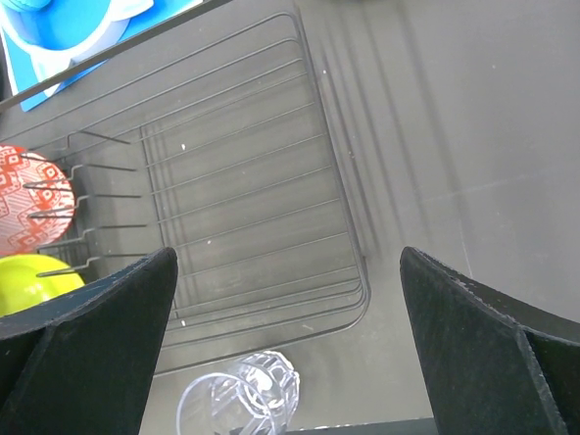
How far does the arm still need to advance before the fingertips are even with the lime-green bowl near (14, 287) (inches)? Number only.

3.7

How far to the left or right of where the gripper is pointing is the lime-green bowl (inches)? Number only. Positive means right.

-10.7

